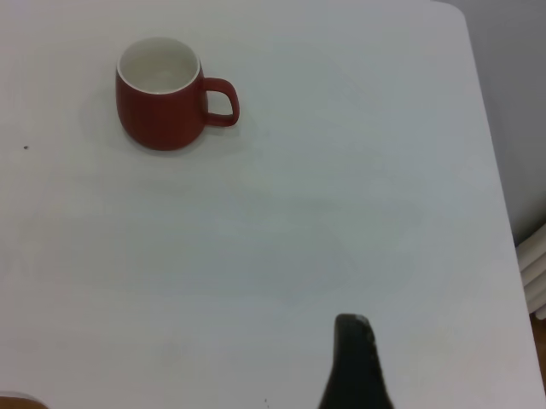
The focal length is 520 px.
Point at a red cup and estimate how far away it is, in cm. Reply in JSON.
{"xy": [162, 85], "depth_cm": 57.5}
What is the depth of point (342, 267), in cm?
51.3
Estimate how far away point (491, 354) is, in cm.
48.3
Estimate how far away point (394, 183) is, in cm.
57.1
